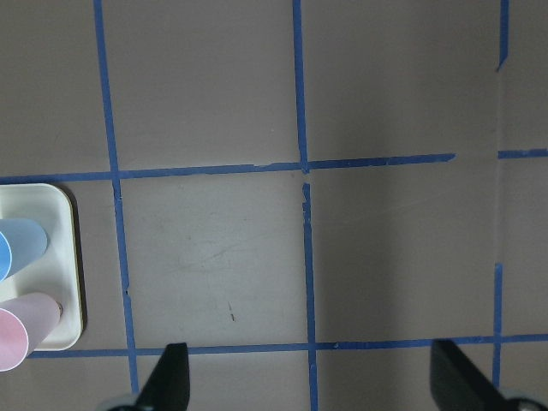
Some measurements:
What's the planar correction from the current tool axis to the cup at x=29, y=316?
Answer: left by 0.301 meters and down by 0.103 meters
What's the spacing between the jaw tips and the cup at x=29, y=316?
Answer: 0.428 meters
